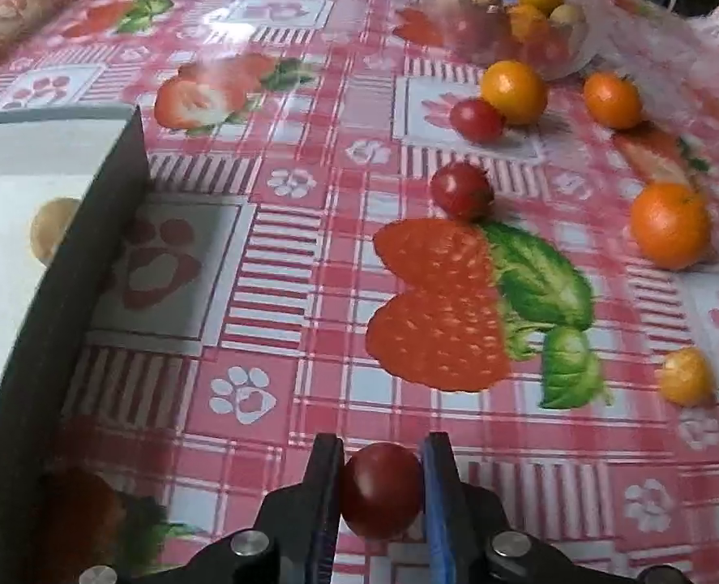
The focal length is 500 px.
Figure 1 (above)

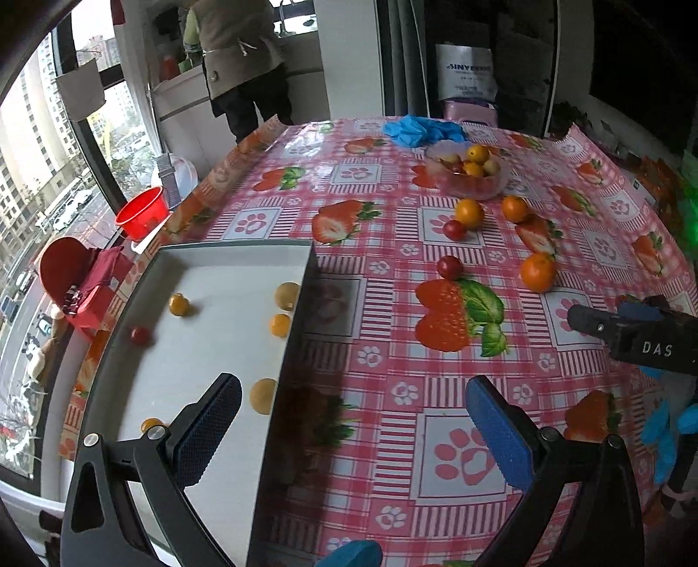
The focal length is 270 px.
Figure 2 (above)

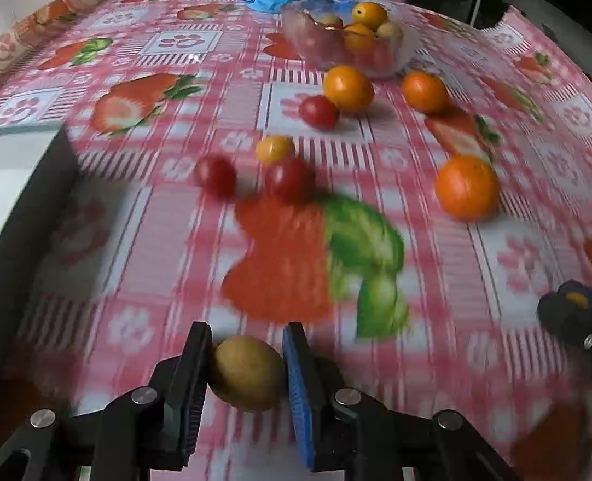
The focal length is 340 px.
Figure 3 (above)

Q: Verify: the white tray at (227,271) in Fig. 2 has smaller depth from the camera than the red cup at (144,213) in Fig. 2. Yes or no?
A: Yes
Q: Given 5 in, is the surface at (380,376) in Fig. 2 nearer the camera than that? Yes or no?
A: No
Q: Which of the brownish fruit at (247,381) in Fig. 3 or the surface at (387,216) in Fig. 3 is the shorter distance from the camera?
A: The brownish fruit at (247,381) in Fig. 3
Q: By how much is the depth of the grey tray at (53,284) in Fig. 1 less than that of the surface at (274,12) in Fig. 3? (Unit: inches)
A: 9.5 in
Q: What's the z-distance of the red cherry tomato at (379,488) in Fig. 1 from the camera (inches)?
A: Around 4.0 in
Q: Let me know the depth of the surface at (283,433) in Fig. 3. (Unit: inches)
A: Around 4.3 in
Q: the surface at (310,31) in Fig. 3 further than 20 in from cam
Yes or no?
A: No
